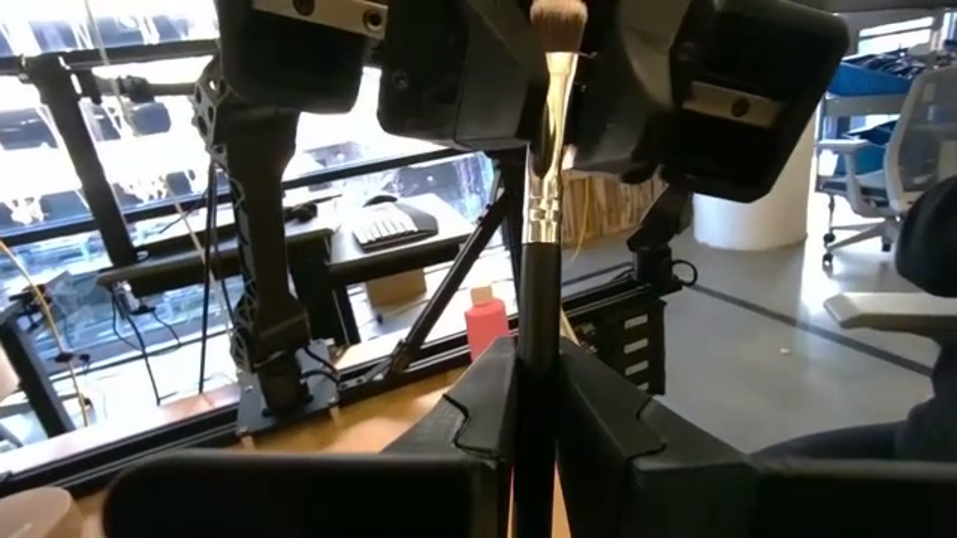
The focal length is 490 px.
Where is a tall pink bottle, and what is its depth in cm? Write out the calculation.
Location: (486, 319)
Endpoints: (465, 324), (507, 319)
Size in pixels = √((507 - 465)² + (324 - 319)²) = 42 px
True size ≈ 4.7 cm
Distance from the camera = focal length · true size / size in pixels = 490 · 4.7 / 42 = 54.8 cm
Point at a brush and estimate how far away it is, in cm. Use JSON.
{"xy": [543, 245], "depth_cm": 9.0}
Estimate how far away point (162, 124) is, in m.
2.576
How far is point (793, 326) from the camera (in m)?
2.254
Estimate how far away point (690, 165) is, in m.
0.173
